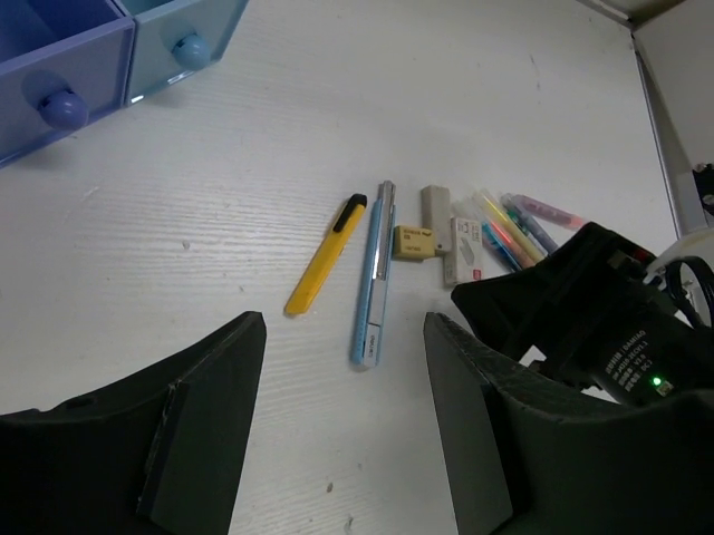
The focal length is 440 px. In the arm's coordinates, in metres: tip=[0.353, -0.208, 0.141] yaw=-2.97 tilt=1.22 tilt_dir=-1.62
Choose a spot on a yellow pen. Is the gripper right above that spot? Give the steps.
Yellow pen: at (326, 254)
Going straight down, the gripper lands at: (236, 351)
Offset right in the picture ~ 0.052 m
Offset up in the picture ~ 0.064 m
Picture right, in the arm's axes = (cos(yaw), sin(yaw)) = (cos(-2.97), sin(-2.97)) = (-0.985, -0.171)
Picture up, in the arm's axes = (-sin(yaw), cos(yaw)) = (0.171, -0.985)
Move = offset right * picture right + offset up * picture up = 0.052 * (-0.985, -0.171) + 0.064 * (0.171, -0.985) = (-0.040, -0.072) m
Goal = tip + move = (0.353, -0.208) + (-0.040, -0.072) = (0.313, -0.280) m
Distance to move = sqrt((-0.040)**2 + (-0.072)**2) = 0.082 m
Lined up (within 0.02 m)? 0.082 >= 0.02, so no
